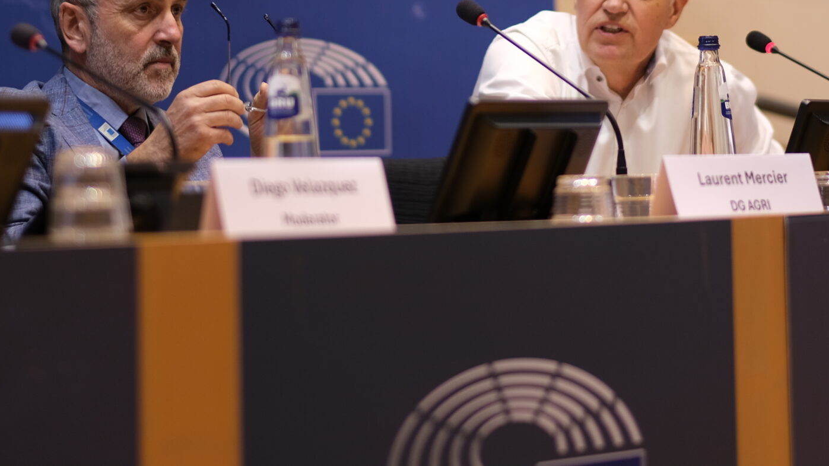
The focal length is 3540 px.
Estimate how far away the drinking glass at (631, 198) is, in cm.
464.2
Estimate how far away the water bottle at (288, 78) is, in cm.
401.8
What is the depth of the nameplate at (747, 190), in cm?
472.8
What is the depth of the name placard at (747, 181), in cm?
472.8
